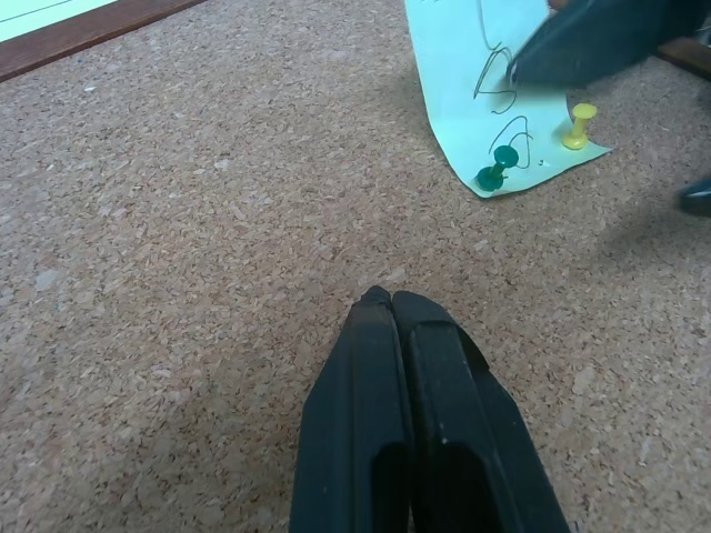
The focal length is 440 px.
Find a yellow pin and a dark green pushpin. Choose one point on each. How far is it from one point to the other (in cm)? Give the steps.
Yellow pin: at (583, 111), depth ≈ 12.9 cm
Dark green pushpin: at (490, 178), depth ≈ 12.4 cm
Offset across the image ≈ 3.7 cm
Depth offset = 12.9 − 12.4 = 0.5 cm
Straight-line distance = √(offset across the image² + depth offset²) = √(3.7² + 0.5²) = 3.7 cm
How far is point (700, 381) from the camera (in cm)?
9.9
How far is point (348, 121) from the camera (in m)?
0.14
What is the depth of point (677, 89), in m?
0.16
